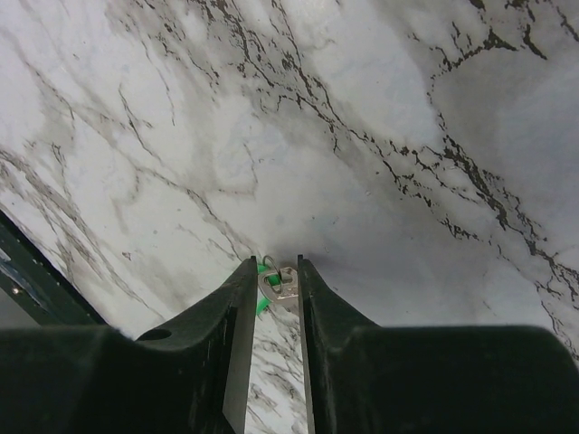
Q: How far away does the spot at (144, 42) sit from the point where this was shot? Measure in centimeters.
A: approximately 12.6 cm
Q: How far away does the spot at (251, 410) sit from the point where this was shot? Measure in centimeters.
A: approximately 27.2 cm
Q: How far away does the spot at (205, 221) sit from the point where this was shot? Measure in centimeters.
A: approximately 16.8 cm
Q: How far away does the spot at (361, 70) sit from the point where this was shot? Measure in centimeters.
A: approximately 10.0 cm
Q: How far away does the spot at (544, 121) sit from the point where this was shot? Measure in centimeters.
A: approximately 8.8 cm
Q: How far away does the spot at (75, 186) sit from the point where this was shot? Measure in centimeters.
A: approximately 20.1 cm
